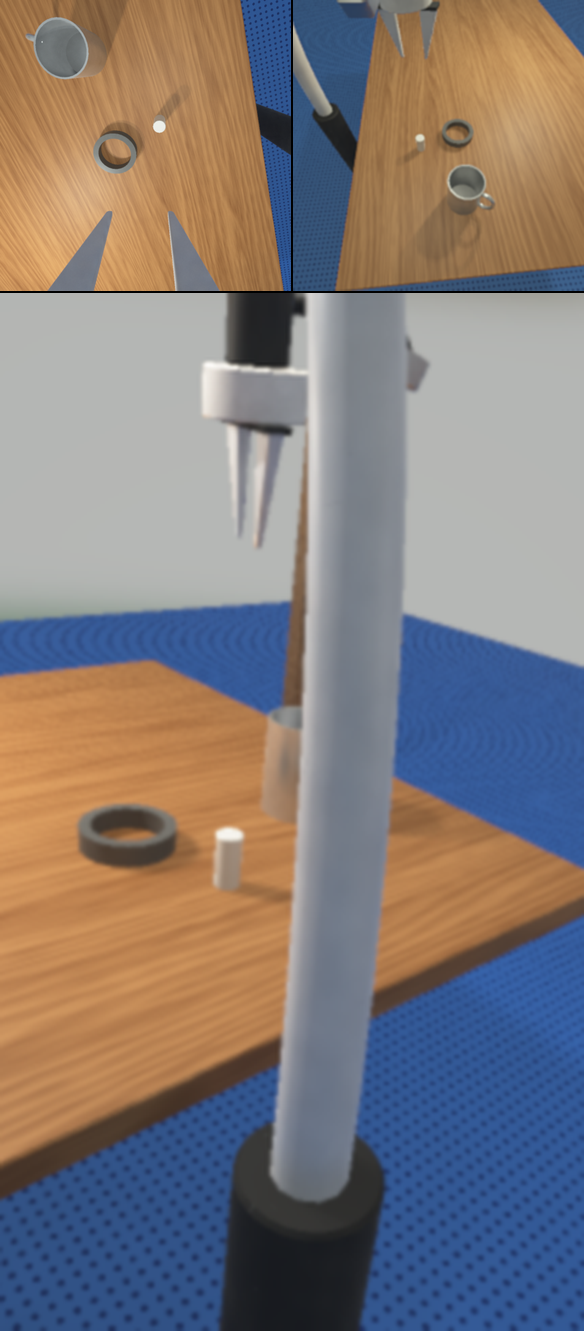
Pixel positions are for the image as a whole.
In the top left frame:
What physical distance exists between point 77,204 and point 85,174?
0.332 feet

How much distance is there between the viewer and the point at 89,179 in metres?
0.53

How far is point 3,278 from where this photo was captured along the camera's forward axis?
0.69 m

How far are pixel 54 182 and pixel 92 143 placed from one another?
161mm

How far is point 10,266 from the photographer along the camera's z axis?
2.188ft

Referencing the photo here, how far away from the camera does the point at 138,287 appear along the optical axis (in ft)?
2.15

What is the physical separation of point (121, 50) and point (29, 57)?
0.649ft

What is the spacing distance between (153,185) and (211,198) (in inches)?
5.94

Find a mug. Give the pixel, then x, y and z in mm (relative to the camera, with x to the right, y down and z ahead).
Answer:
(68, 49), at (-158, -196, 416)

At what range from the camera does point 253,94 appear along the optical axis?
0.42 m

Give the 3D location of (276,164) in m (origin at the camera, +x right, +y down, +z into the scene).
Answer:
(0.882, 0.131, 1.369)

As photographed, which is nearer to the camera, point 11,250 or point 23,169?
point 23,169

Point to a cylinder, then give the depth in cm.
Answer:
(159, 123), 40.3 cm

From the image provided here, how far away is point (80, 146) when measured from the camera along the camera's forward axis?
494 mm

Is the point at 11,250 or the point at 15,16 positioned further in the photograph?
the point at 11,250

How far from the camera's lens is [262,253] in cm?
56.8

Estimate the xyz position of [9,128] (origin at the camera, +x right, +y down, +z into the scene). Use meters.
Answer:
(-0.329, -0.041, 0.492)

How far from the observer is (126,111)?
0.46 m

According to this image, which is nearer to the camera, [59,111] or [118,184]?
[59,111]
